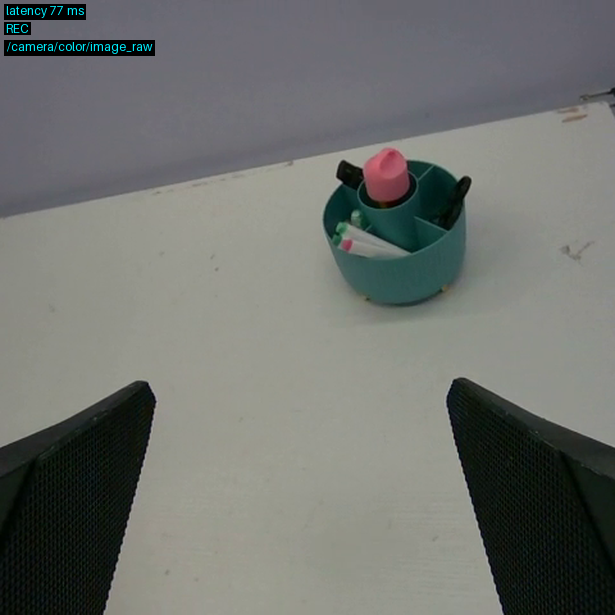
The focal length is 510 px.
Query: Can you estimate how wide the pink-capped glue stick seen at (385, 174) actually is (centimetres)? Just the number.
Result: 4.1
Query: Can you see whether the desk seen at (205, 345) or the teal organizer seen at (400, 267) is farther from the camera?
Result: desk
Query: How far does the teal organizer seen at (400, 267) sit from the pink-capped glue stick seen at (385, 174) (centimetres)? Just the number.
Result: 9.0
